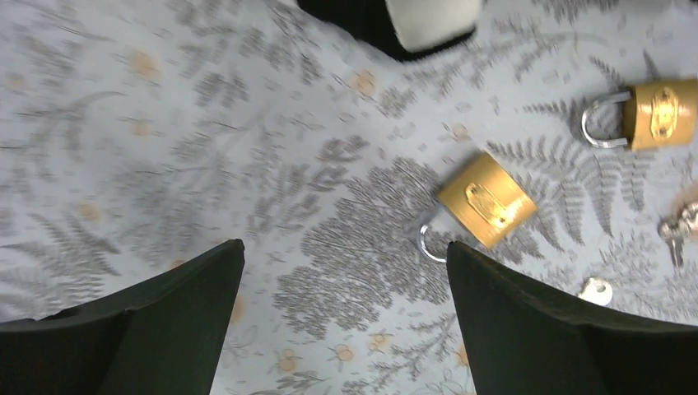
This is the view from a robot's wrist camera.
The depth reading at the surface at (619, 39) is 19.6 cm.
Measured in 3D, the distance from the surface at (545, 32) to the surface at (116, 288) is 34.2 cm.
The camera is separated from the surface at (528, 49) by 20.2 cm.
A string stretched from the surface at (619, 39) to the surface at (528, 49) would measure 4.9 cm.
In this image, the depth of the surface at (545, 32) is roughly 19.9 cm.
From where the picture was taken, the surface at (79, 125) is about 23.9 cm away.
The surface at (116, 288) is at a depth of 27.2 cm.
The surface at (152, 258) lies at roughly 26.1 cm from the camera.
